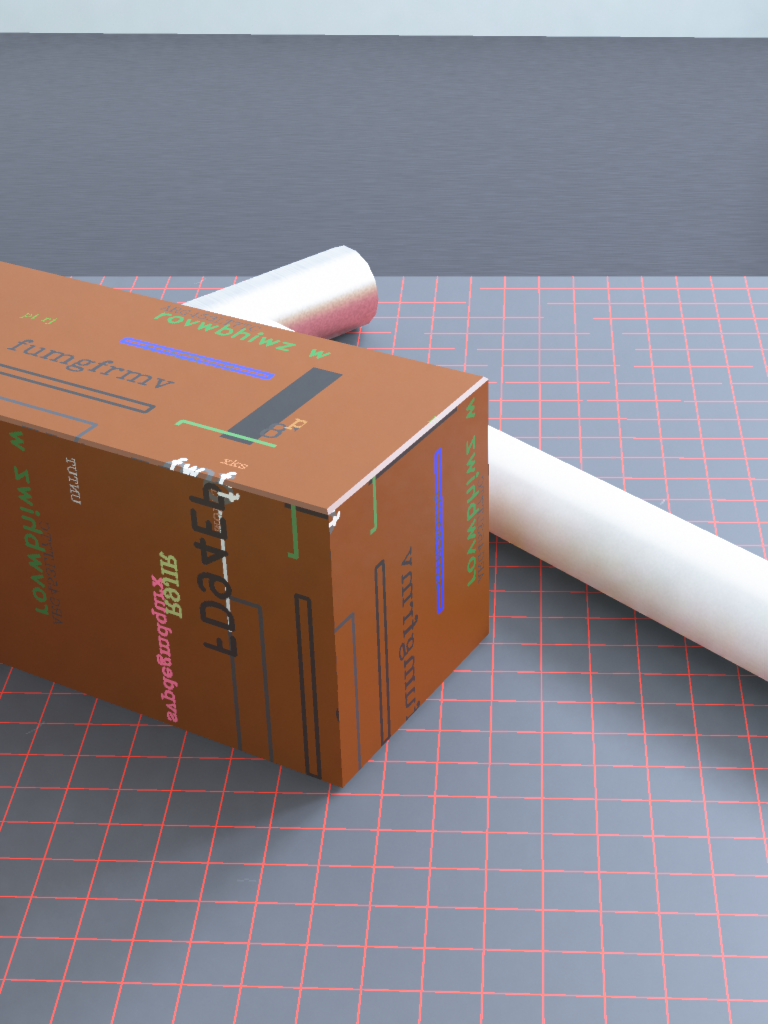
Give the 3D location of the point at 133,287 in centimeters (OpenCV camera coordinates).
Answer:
(-8.6, -7.7, 64.7)

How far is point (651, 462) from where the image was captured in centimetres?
53.2

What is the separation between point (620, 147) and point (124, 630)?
8.428ft

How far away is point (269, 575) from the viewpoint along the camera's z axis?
0.393 meters

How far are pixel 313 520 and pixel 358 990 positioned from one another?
0.092 metres

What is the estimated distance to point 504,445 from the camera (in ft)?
1.611

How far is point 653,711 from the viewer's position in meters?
0.433

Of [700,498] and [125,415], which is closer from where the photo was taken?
[125,415]

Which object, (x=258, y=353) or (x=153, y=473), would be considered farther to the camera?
(x=258, y=353)

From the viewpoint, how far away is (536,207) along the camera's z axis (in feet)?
8.834

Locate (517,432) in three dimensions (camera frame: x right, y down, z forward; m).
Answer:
(0.039, -0.023, 0.550)

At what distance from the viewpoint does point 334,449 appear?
1.303ft

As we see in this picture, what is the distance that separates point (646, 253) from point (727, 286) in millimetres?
1941

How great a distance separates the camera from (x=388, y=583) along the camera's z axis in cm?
40.6

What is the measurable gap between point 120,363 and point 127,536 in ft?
0.155

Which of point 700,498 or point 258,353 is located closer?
point 258,353

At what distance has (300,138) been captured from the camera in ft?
9.739

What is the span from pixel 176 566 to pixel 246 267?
85.23 inches

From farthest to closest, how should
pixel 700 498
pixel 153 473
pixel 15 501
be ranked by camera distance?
pixel 700 498, pixel 15 501, pixel 153 473

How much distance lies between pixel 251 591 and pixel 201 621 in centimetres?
1.9

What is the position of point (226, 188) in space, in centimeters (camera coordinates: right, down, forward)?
(-23.4, -48.0, 279.3)

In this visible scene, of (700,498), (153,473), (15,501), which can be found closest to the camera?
(153,473)

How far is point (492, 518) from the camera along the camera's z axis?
48.6 centimetres
